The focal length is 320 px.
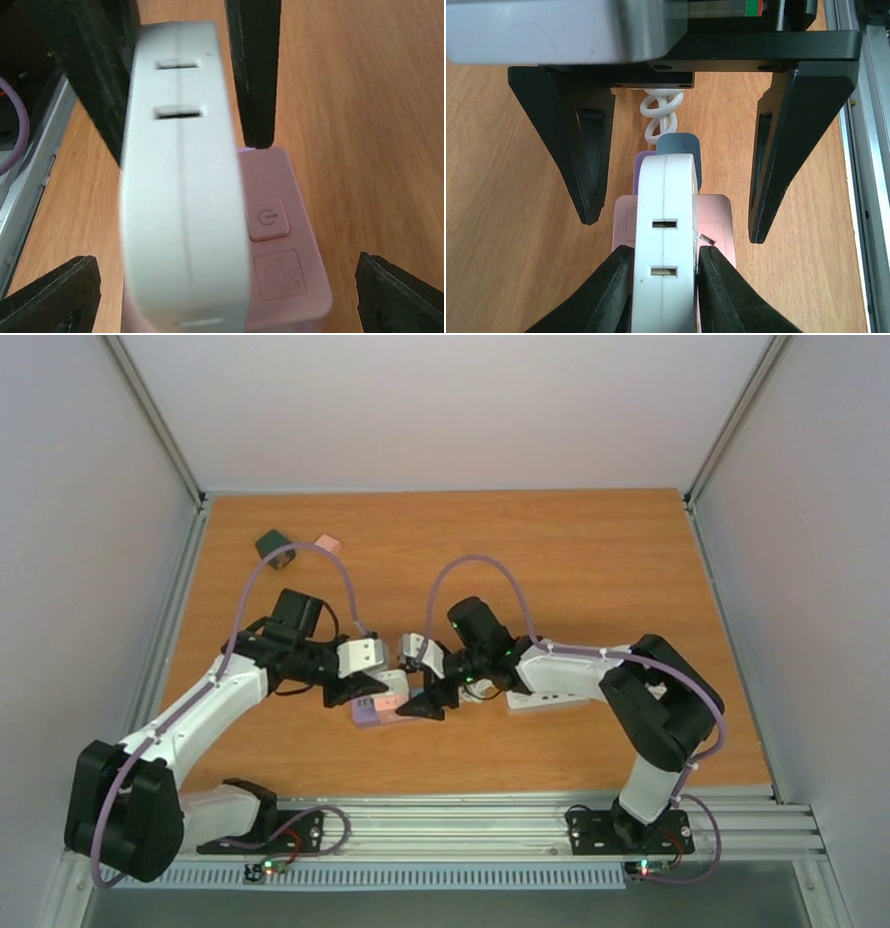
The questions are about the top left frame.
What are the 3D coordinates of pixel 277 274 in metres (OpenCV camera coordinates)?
(0.015, 0.030, 0.089)

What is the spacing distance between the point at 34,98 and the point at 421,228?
0.31 metres

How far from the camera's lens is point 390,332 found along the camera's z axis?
79mm

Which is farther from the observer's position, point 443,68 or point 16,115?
point 16,115

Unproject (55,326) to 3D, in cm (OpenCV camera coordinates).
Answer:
(-3.9, 3.8, 7.4)

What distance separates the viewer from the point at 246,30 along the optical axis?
0.178ft

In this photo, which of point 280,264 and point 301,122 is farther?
point 301,122

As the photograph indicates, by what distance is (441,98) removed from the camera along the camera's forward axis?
221 millimetres

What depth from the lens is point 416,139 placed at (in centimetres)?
20.6

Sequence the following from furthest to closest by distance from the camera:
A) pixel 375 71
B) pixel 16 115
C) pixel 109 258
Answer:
pixel 16 115, pixel 375 71, pixel 109 258

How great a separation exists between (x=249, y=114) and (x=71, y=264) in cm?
6.2

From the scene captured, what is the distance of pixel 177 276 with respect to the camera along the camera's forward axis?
4.2cm

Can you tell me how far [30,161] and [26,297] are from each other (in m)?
0.22

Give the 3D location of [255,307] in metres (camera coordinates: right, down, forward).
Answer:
(0.009, 0.037, 0.085)

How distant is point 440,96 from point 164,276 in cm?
25.2

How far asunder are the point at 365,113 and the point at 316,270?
0.561ft

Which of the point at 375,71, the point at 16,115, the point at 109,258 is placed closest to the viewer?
the point at 109,258

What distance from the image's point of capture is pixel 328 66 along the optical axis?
0.26 meters

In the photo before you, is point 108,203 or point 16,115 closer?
point 108,203

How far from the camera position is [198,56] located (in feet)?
0.19

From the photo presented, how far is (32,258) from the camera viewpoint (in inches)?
8.21

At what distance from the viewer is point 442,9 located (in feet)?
0.89

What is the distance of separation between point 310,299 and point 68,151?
23.1 centimetres
